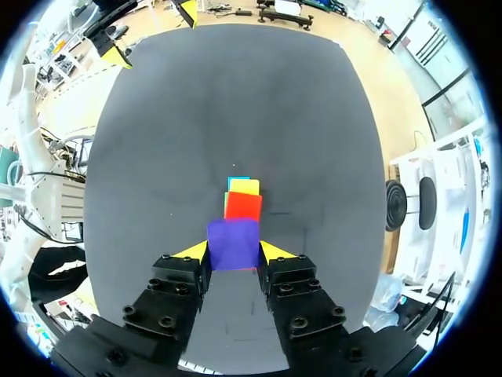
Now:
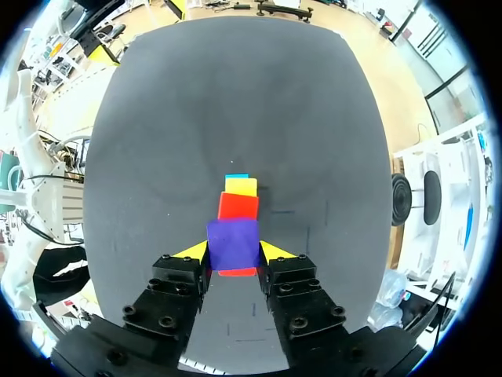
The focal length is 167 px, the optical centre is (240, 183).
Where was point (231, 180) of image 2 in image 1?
[235, 181]
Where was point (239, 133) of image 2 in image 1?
[240, 137]
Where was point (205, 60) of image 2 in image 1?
[207, 65]
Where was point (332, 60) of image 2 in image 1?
[330, 69]
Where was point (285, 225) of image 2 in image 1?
[283, 226]
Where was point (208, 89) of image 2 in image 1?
[210, 94]
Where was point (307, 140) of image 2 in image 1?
[305, 145]
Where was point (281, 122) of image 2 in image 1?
[280, 128]
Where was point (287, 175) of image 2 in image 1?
[285, 178]
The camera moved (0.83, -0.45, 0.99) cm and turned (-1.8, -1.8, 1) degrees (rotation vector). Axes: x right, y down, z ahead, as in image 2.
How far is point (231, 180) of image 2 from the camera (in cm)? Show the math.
In image 1: (235, 181)
Lens distortion: small
Corrected for the turn = (235, 181) rotated by (1.8, 1.8, -1) degrees = (240, 176)
Disparity in x = 240 − 231 = 9 px, too small to triangulate
Depth by eye ≈ 16.0 cm
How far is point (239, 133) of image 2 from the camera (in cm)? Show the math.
In image 1: (240, 137)
Lens distortion: small
Corrected for the turn = (240, 137) rotated by (1.8, 1.8, -1) degrees = (244, 131)
Disparity in x = 244 − 239 = 5 px, too small to triangulate
Depth by eye ≈ 25.6 cm
